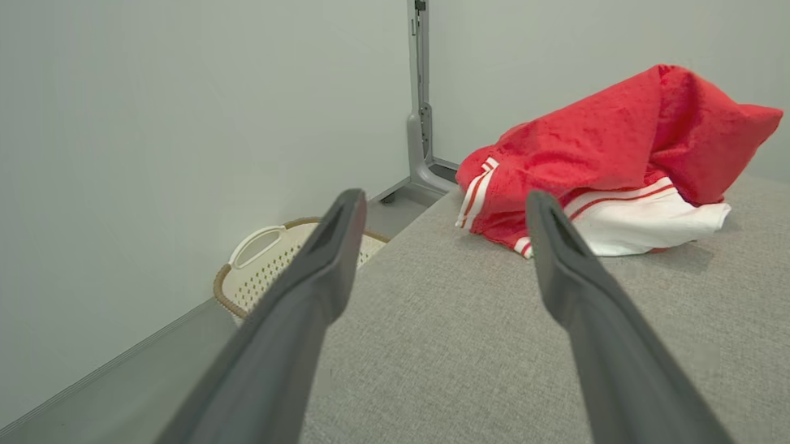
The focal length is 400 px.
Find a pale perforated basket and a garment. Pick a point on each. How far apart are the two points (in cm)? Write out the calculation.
Pale perforated basket: pixel (244, 280), depth ≈ 67.2 cm
Garment: pixel (638, 156), depth ≈ 32.0 cm
Difference across the image ≈ 52.2 cm
Depth difference = 67.2 − 32.0 = 35.2 cm
Distance = √(difference across the image² + depth difference²) = √(52.2² + 35.2²) = 63.0 cm
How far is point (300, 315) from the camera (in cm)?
7.1
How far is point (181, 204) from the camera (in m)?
0.581
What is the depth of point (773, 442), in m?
0.203
